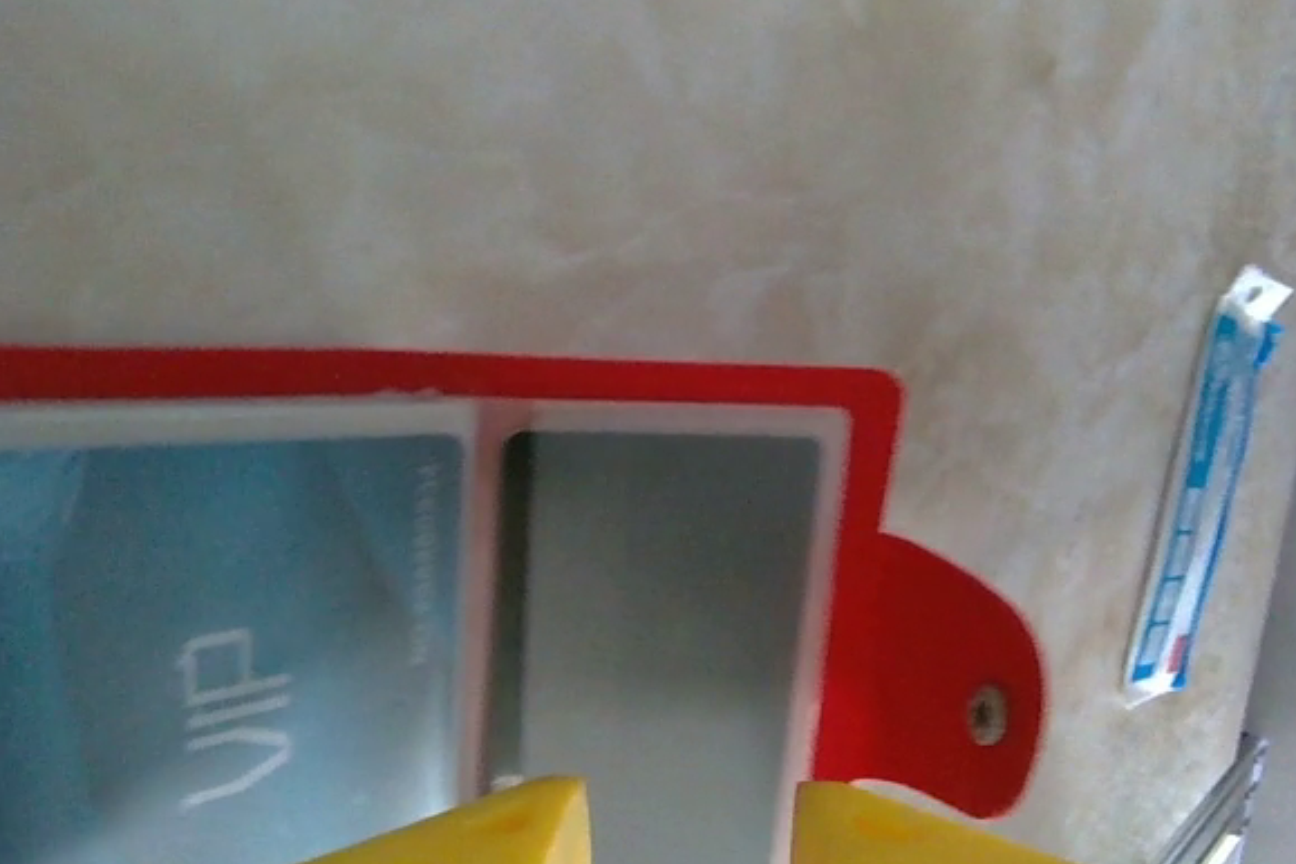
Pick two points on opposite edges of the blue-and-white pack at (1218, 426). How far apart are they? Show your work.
Real size ≈ 19.1 cm
Edges: (1144, 698), (1261, 271)
Size in the image = √((1261 - 1144)² + (698 - 271)²) = 443 px
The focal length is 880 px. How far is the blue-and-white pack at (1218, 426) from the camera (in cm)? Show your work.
Depth = focal length · real size / size in the image = 880 · 19.1 / 443 = 37.9 cm
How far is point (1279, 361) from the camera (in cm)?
44.4
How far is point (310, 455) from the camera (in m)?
0.100
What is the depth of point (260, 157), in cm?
10.4
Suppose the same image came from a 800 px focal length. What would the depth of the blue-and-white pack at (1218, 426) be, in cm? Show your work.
Depth = focal length · real size / size in the image = 800 · 19.1 / 443 = 34.5 cm
